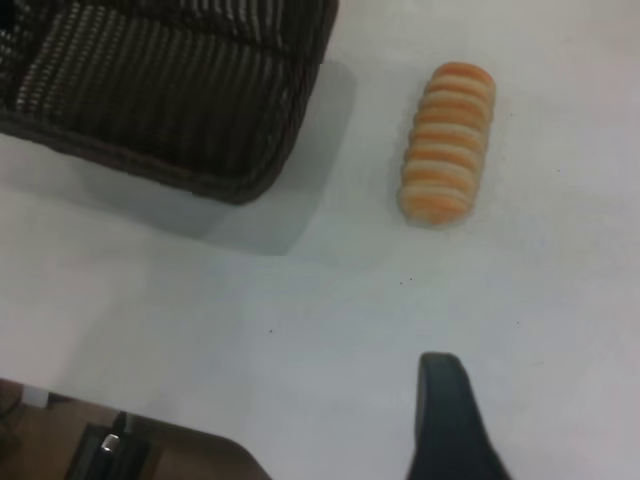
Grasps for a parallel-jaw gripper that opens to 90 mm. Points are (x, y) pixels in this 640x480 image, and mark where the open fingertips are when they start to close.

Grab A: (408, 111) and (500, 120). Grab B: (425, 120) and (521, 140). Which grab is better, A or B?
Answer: A

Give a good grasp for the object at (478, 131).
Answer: [[396, 139], [497, 157]]

